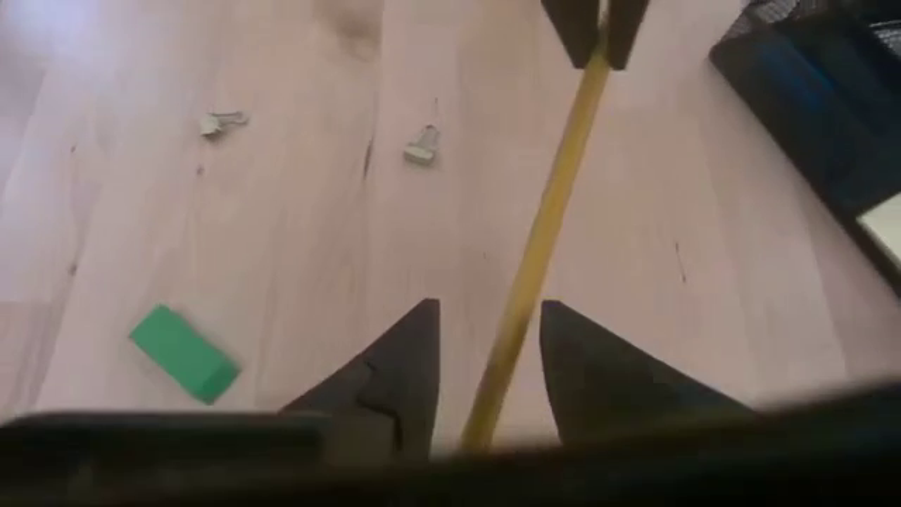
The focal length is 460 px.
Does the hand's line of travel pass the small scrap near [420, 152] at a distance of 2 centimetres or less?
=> No.
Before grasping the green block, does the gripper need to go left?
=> Yes.
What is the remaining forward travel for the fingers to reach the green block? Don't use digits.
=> Eight centimetres.
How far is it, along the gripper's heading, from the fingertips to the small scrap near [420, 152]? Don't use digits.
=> Fifteen centimetres.
